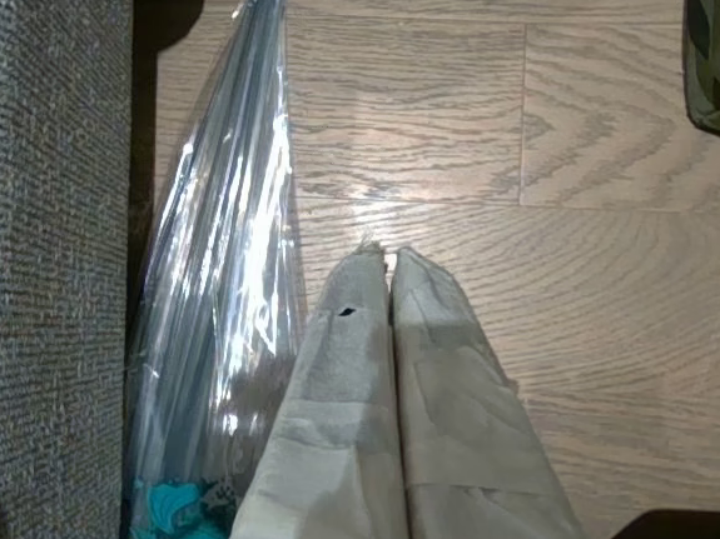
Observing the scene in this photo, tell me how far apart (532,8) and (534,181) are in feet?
0.415

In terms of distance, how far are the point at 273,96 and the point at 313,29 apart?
0.064m

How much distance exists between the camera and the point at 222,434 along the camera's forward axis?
50.5 centimetres

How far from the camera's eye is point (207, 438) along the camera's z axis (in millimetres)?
504

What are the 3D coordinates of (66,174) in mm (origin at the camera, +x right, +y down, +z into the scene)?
(-130, -42, 353)

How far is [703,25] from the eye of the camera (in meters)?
0.567

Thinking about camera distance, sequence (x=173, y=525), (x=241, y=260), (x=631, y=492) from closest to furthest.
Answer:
1. (x=173, y=525)
2. (x=241, y=260)
3. (x=631, y=492)

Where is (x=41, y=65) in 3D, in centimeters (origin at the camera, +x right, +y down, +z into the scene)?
(-12.7, -8.1, 32.0)

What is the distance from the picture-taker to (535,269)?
59.7cm

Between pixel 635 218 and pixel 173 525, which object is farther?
pixel 635 218

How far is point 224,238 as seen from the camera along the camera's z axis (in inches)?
21.59

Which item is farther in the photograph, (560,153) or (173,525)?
(560,153)

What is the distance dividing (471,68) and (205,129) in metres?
0.197

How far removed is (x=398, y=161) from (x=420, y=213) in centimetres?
4.0

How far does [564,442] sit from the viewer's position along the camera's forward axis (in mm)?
593

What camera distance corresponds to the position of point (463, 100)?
1.976 ft

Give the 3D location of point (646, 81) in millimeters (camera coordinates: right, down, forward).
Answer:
(206, -135, 607)

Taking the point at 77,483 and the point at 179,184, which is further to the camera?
the point at 179,184

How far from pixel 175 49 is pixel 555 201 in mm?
299

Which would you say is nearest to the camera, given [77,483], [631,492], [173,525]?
[77,483]

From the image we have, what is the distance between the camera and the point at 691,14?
1.919 ft

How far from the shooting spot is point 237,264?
54.5cm

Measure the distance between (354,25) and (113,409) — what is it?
1.088 feet
